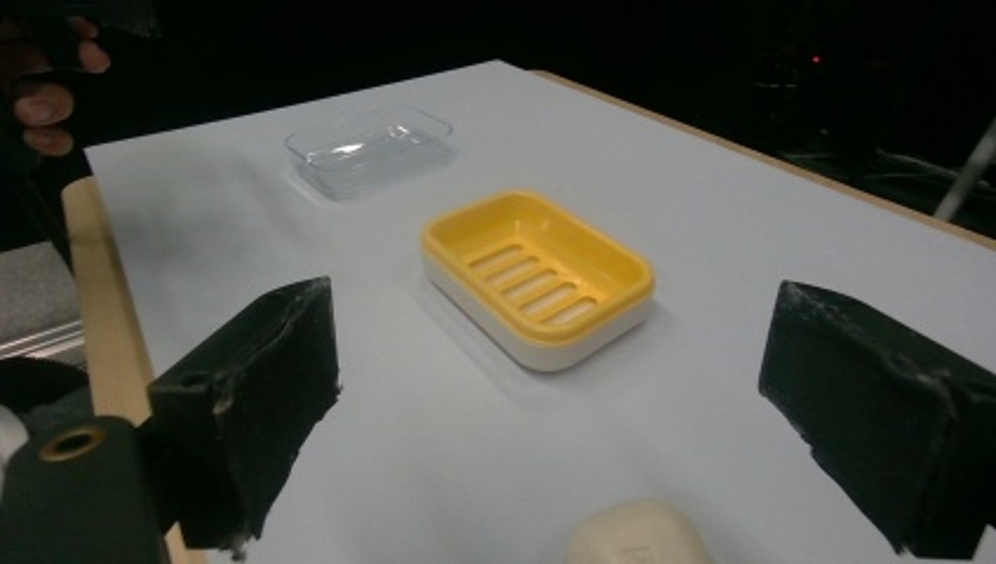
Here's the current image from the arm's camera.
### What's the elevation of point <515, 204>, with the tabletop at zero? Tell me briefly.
It's 3.2cm up.

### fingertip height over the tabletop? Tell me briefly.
The tips are 13.6cm up.

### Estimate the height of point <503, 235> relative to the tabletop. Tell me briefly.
Its height is 1.5cm.

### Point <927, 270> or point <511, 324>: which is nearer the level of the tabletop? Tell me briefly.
It's point <927, 270>.

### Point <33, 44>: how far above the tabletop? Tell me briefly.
Its height is 13.9cm.

